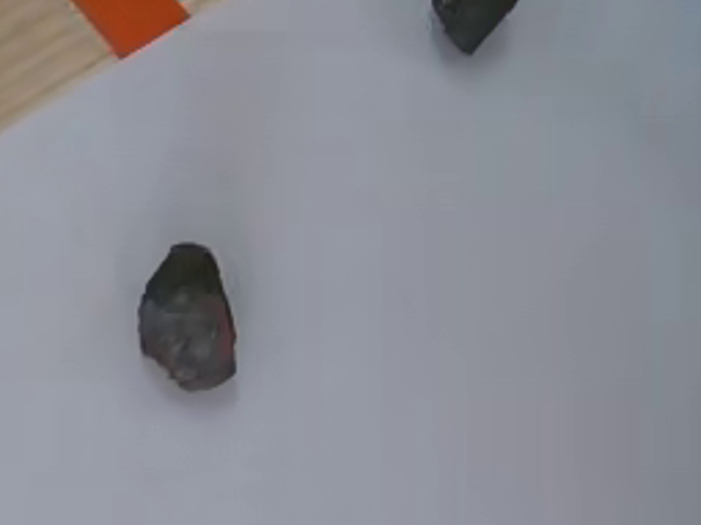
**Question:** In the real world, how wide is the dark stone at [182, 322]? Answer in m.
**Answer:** 0.018 m

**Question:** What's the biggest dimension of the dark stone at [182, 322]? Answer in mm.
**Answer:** 29 mm

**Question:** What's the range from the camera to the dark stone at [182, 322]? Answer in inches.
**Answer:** 8.3 in

